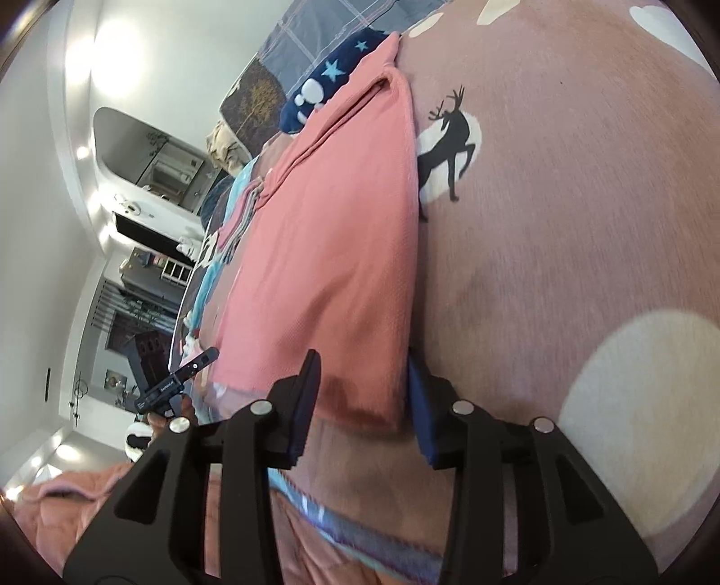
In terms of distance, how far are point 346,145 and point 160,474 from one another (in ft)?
0.98

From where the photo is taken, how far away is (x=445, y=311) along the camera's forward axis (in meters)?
0.11

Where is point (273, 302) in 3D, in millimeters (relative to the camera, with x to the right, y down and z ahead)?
(-78, 15, 239)

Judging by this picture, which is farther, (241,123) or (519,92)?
(241,123)

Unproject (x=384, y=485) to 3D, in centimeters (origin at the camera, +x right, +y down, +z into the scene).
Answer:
(1.0, 8.5, 9.5)

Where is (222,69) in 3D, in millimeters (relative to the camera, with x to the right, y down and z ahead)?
(-788, -1232, 1062)

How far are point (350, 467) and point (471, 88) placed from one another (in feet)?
0.78

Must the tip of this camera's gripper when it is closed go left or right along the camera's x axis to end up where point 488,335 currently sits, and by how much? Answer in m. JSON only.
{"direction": "right", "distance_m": 0.047}

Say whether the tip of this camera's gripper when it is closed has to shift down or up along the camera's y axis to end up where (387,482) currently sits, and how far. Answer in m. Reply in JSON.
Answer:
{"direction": "down", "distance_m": 0.047}

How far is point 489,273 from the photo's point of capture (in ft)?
0.34

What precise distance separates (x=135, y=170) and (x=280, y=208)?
13.009 ft

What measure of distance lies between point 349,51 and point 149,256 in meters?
4.61

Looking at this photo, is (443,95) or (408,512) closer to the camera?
(408,512)

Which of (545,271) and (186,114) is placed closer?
(545,271)

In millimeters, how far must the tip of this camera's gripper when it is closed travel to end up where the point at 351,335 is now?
16

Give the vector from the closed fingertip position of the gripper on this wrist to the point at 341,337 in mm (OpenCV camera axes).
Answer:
(-11, -9, 14)

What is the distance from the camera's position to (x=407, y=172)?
15.7 centimetres

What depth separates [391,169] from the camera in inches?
6.88

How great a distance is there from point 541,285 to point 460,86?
15.9cm

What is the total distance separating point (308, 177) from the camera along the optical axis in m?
0.32

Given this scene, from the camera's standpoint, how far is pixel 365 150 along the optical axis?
222 millimetres

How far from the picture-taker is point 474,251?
11.2 cm

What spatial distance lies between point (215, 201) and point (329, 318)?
1.47 metres

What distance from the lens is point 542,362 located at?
7.5 cm

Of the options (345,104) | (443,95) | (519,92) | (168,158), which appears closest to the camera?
(519,92)

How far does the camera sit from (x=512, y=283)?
3.68 inches

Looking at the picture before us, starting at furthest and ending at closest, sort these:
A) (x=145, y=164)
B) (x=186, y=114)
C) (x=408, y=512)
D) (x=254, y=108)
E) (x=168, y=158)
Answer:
(x=168, y=158) → (x=145, y=164) → (x=186, y=114) → (x=254, y=108) → (x=408, y=512)
